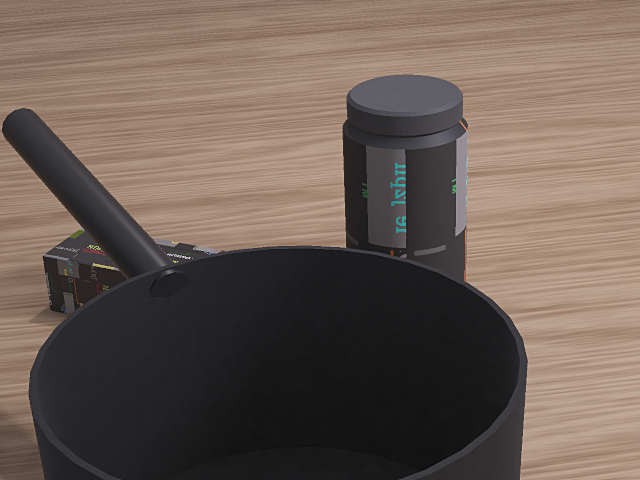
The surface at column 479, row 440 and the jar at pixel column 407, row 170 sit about 0.27 meters from each other.
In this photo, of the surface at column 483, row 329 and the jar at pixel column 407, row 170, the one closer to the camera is the surface at column 483, row 329.
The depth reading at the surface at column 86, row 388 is 0.58 meters.
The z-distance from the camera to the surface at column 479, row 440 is 0.47 meters.
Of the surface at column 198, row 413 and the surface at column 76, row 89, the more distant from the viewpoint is the surface at column 76, row 89.
